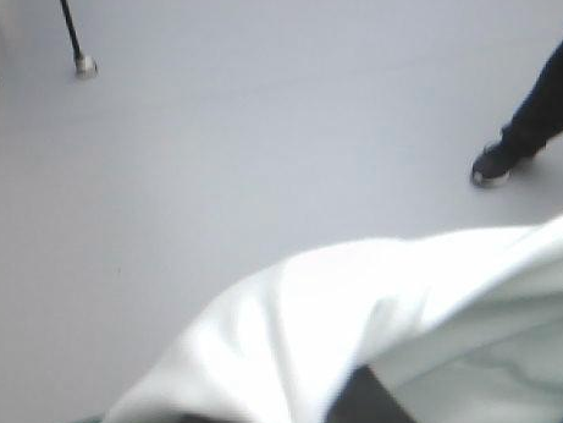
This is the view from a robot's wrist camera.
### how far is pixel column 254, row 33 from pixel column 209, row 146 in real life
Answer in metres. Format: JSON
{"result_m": 0.83}

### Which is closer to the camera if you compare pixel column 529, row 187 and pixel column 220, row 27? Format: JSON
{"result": "pixel column 529, row 187"}

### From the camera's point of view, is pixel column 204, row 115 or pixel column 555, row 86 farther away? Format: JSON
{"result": "pixel column 204, row 115"}

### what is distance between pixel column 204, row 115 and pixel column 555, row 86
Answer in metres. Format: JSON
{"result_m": 1.17}

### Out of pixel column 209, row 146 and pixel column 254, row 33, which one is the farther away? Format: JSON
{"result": "pixel column 254, row 33"}

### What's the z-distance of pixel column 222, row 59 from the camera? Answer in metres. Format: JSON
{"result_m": 2.49}

